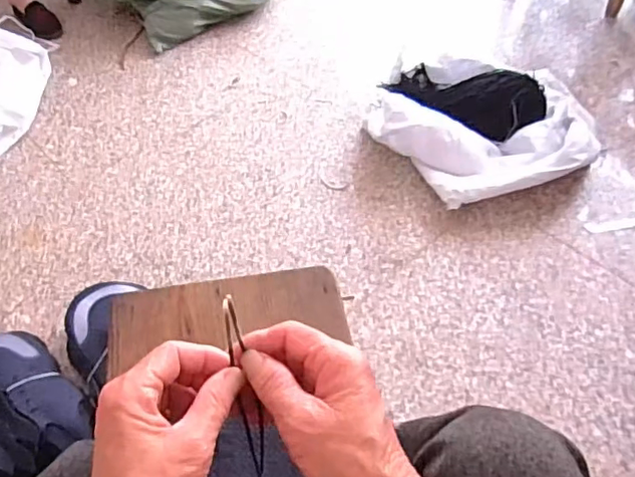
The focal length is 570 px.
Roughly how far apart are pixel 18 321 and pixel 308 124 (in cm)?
74.9

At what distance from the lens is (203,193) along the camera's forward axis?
119.2 cm

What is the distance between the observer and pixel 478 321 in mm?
1036

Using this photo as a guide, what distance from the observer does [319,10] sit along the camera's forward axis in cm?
161.8

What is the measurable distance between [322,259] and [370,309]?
13.4 centimetres

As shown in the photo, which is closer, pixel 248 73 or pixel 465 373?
pixel 465 373

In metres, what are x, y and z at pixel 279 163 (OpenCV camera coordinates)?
(-0.090, -0.167, 1.247)

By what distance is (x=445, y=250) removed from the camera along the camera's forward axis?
3.669 ft

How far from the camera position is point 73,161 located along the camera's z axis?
4.026ft

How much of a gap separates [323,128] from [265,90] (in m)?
0.197

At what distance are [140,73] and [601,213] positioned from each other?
42.79 inches

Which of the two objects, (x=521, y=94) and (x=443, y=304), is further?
(x=521, y=94)

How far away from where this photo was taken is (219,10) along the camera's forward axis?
1.508 meters

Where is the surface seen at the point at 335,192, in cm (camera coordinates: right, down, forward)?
(2.9, -9.9, 120.2)

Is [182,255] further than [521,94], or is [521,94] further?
[521,94]

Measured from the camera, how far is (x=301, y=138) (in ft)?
4.253

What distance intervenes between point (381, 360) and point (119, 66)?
3.322 ft

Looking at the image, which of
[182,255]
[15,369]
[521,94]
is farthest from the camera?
[521,94]

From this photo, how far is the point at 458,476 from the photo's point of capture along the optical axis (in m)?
0.436

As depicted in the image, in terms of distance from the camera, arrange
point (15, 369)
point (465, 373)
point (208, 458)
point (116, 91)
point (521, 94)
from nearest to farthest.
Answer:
1. point (208, 458)
2. point (15, 369)
3. point (465, 373)
4. point (521, 94)
5. point (116, 91)

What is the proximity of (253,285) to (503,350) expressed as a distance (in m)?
0.571

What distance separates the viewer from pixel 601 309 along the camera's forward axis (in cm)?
105.2

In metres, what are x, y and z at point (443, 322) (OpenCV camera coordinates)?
(0.205, 0.139, 1.034)
